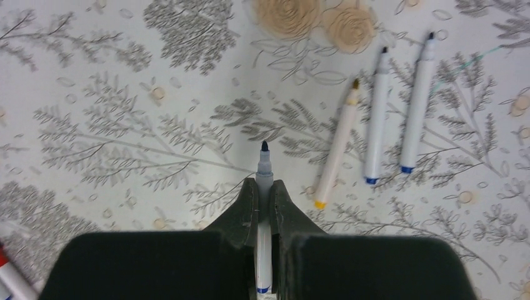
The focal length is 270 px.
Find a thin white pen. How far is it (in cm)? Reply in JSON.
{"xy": [347, 119], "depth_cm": 17.4}
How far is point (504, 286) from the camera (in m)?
0.203
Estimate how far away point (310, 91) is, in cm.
17.6
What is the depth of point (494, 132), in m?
0.177
